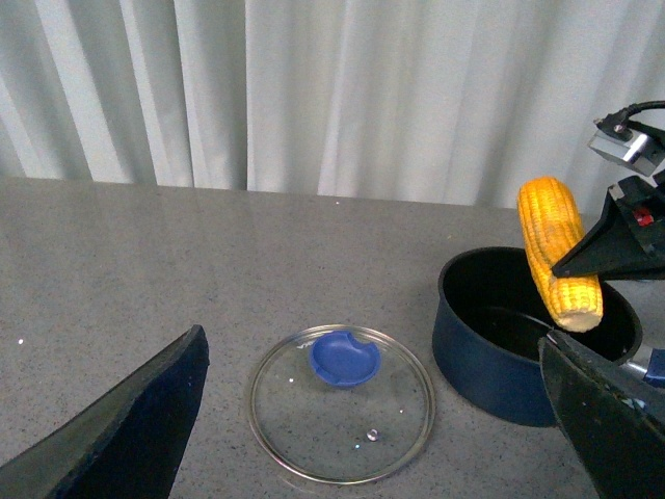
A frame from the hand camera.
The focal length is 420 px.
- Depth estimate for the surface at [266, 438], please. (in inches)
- 13.4 inches.
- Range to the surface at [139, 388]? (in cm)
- 7.5 centimeters.
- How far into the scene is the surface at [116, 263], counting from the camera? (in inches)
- 22.0 inches.
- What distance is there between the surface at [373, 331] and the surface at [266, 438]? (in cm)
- 16.2 centimeters.
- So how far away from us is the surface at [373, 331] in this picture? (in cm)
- 44.8 centimeters.
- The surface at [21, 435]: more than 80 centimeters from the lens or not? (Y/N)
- N.
